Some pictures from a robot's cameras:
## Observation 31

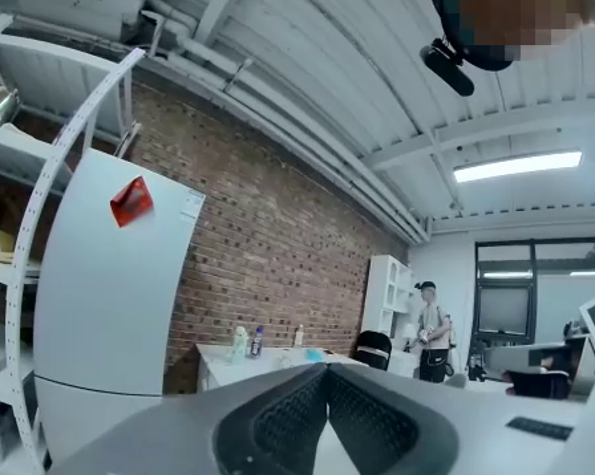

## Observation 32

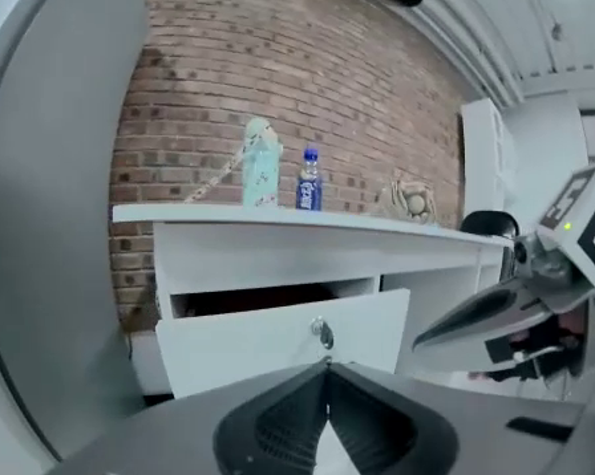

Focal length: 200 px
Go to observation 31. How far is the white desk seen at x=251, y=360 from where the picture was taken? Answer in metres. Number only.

1.11

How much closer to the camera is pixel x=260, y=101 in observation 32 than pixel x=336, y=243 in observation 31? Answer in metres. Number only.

1.40

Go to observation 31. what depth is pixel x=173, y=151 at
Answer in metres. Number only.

1.28

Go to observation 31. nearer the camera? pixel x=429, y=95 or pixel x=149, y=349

pixel x=149, y=349

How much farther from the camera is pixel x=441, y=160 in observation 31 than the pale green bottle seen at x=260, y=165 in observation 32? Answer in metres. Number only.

1.22

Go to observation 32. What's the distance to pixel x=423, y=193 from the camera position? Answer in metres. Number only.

0.29

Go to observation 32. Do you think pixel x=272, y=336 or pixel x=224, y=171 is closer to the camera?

pixel x=272, y=336

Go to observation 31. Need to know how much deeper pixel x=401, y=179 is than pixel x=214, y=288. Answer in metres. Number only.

1.07

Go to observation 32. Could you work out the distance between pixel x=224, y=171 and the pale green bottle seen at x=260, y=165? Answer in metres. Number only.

0.38

